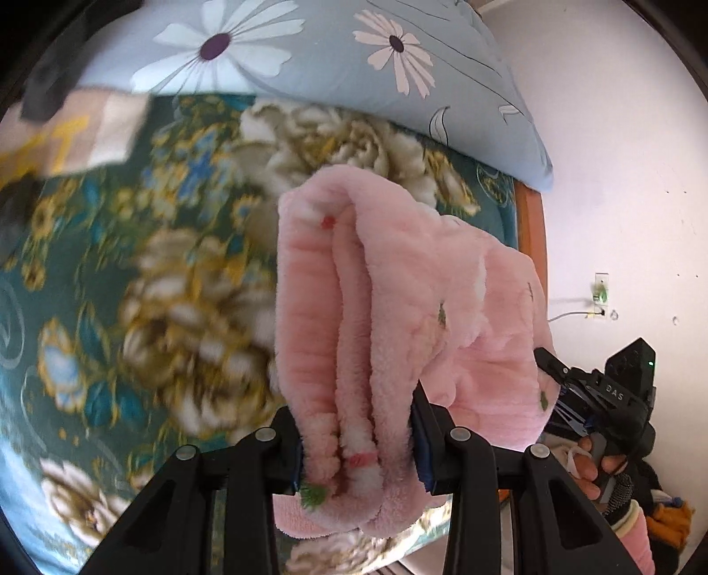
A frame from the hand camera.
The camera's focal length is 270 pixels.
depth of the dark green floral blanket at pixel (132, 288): 6.5in
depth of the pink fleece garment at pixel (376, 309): 3.9in
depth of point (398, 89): 9.3in
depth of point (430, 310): 4.1in
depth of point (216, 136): 7.4in
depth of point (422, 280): 4.0in
